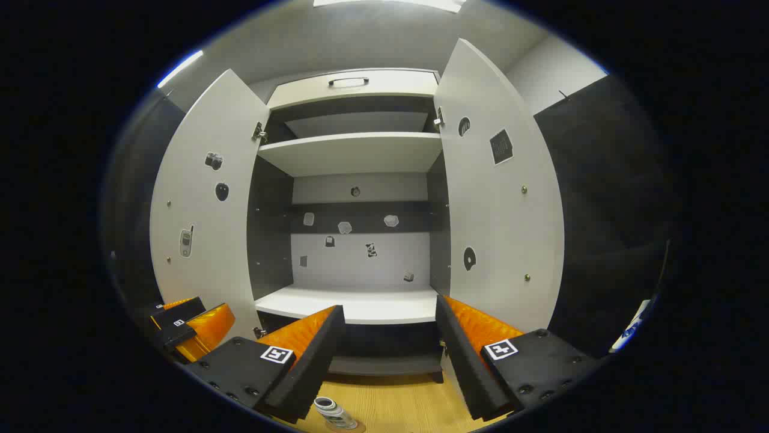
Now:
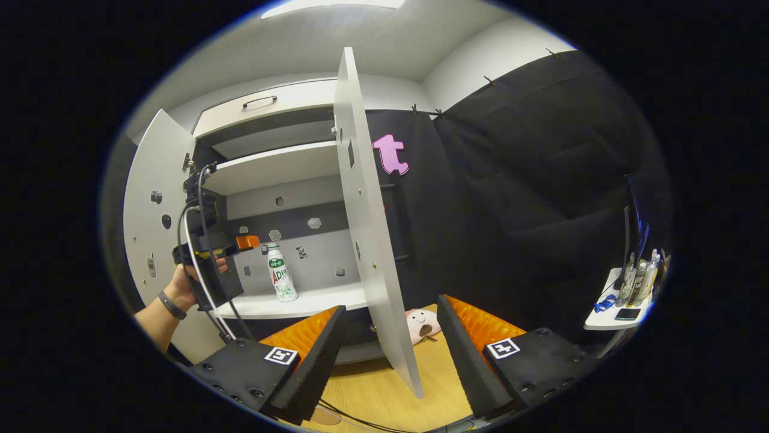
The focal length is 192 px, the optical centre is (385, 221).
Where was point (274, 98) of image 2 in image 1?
[365, 80]
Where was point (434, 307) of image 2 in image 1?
hidden
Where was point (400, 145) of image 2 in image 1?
hidden
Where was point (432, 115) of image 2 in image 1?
hidden
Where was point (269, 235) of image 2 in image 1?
[338, 226]
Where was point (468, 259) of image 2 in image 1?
hidden
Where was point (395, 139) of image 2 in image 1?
hidden
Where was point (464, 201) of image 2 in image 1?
hidden
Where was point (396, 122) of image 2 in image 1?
hidden
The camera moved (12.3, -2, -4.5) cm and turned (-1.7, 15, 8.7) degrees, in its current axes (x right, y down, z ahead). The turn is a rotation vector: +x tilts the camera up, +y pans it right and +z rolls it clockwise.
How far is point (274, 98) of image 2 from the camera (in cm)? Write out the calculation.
In image 1: (365, 80)
Lens distortion: too large to triangulate
Depth ≈ 41.1 cm
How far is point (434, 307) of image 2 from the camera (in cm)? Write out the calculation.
In image 1: hidden, so can't triangulate
Depth ≈ 99.5 cm
